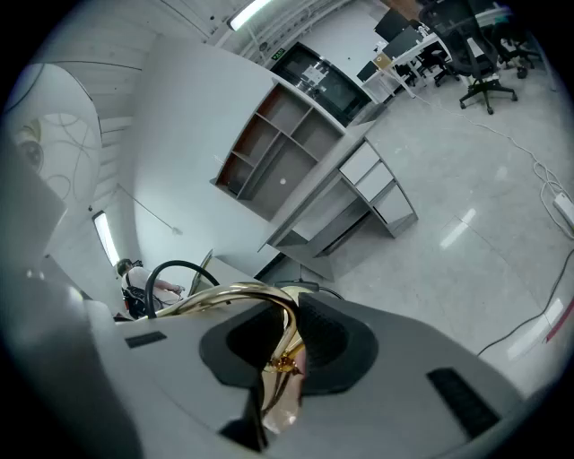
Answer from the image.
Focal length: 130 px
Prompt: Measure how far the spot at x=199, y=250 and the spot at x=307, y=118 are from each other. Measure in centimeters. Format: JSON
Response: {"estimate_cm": 171.3}

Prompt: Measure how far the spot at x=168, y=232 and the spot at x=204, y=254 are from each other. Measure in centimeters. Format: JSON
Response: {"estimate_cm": 58.4}

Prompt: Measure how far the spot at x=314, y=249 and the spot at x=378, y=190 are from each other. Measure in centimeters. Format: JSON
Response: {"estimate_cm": 67.8}

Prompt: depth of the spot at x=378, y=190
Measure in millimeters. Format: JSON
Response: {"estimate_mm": 592}

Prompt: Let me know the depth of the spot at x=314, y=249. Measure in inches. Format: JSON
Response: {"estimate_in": 43.6}

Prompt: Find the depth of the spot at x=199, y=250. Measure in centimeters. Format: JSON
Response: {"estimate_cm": 144.6}

